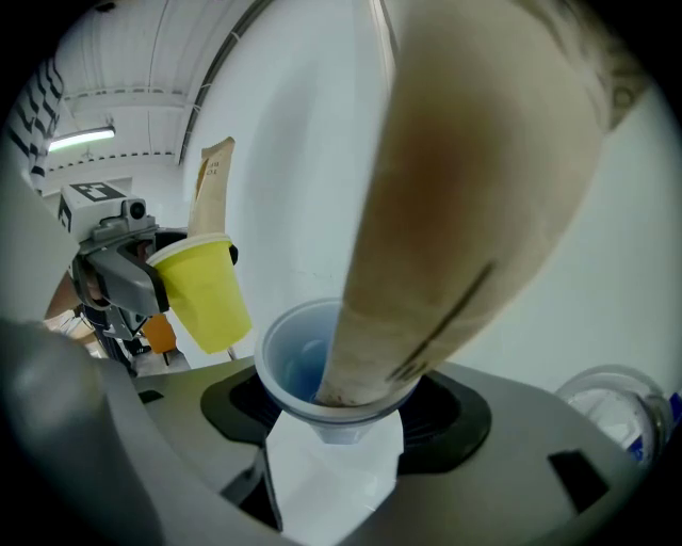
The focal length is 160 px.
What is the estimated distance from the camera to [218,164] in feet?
0.375

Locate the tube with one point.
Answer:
[470,192]

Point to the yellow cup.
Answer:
(203,291)

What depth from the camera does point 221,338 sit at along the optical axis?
99 mm

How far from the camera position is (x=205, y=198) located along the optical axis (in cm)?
10.7

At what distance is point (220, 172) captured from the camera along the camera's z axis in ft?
0.377

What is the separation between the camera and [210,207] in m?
0.109

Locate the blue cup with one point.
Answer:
(308, 367)

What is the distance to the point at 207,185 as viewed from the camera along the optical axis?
10.9 cm
